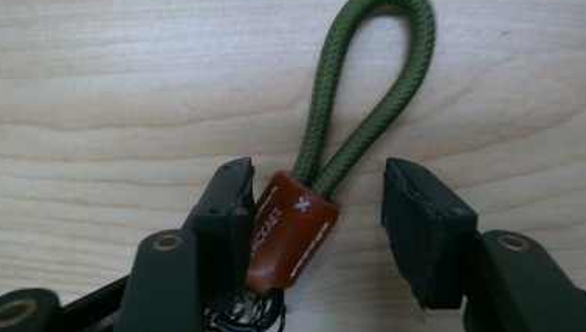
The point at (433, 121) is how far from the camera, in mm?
Roughly 105 millimeters.
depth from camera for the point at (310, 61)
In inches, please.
Depth: 4.3 inches.
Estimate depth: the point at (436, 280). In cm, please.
The point at (436, 280) sits about 7.1 centimeters away.
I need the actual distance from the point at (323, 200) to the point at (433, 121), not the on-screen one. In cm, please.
~4.2 centimeters
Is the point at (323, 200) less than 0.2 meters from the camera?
yep
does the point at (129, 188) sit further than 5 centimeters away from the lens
yep
